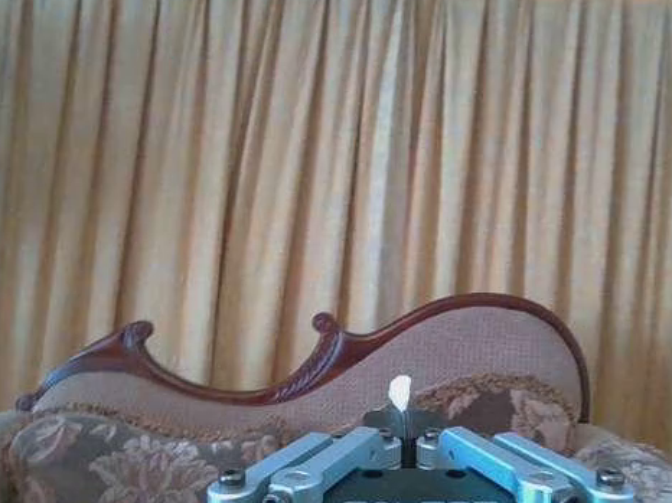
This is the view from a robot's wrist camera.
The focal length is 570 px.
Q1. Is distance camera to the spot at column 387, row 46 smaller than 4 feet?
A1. No

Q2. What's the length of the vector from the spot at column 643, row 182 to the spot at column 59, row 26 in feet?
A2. 8.0 feet

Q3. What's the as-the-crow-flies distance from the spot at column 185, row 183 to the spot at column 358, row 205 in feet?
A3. 2.3 feet

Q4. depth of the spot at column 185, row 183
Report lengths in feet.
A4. 7.6 feet

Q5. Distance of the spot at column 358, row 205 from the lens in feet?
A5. 7.4 feet

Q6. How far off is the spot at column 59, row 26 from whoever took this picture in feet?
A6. 7.9 feet

